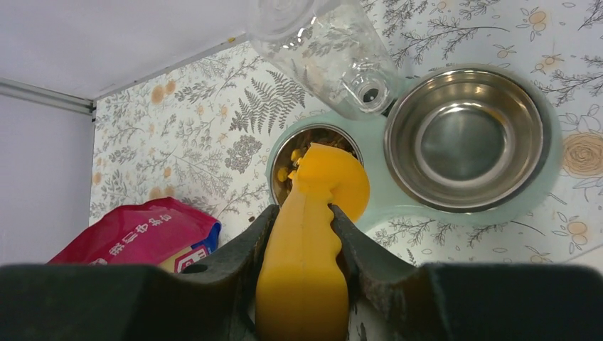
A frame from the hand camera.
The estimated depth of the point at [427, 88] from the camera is 28.7 cm.
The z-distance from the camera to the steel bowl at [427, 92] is 28.9 cm.
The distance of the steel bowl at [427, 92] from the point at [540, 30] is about 12.9 cm.
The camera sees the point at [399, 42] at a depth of 36.5 cm.
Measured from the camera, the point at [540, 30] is 29.4 cm away.
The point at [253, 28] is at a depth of 18.7 cm.
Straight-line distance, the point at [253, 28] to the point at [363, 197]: 12.4 cm.
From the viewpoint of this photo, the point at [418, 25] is 35.5 cm away.
